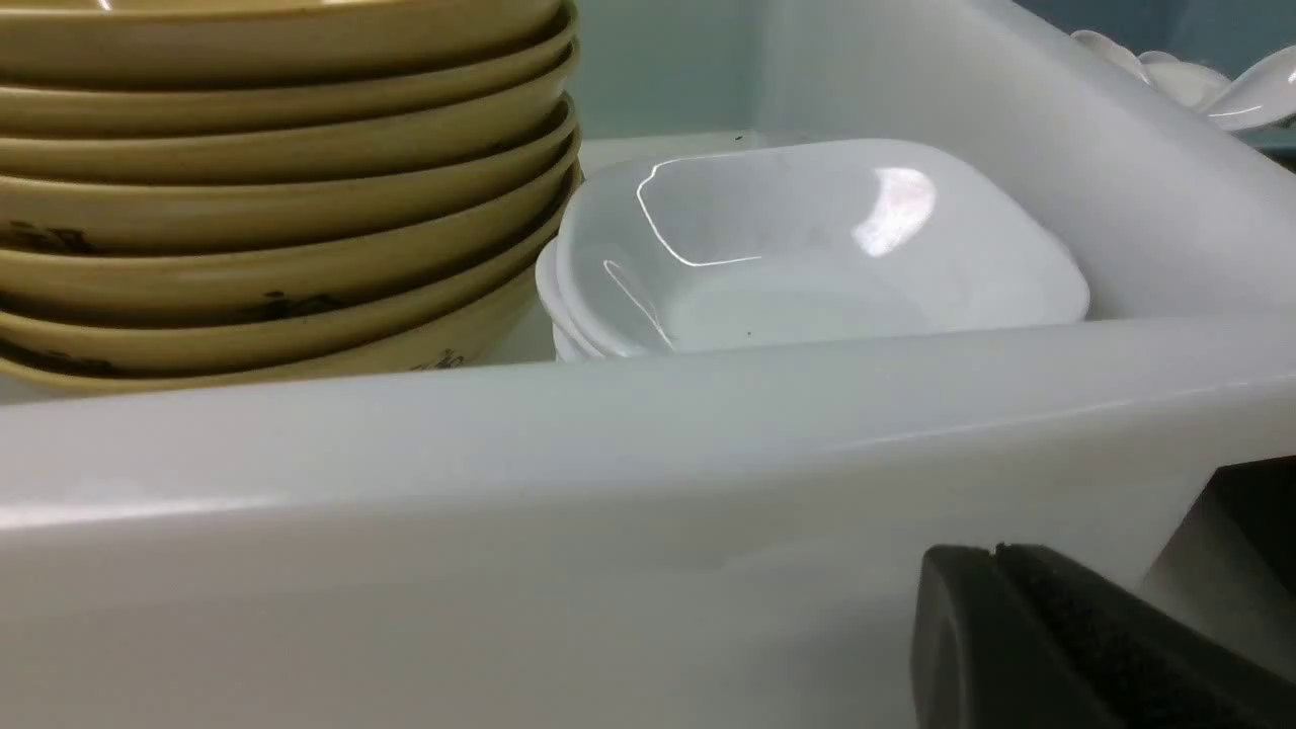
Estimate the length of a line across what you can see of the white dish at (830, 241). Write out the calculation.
Actual size ≈ 11.9 cm
Edge pixels: (556, 262), (1040, 226)
Size in pixels = √((1040 − 556)² + (262 − 226)²) = 485 px
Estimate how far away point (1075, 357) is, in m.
0.14
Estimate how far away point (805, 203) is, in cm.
26.0
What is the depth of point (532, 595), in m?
0.15
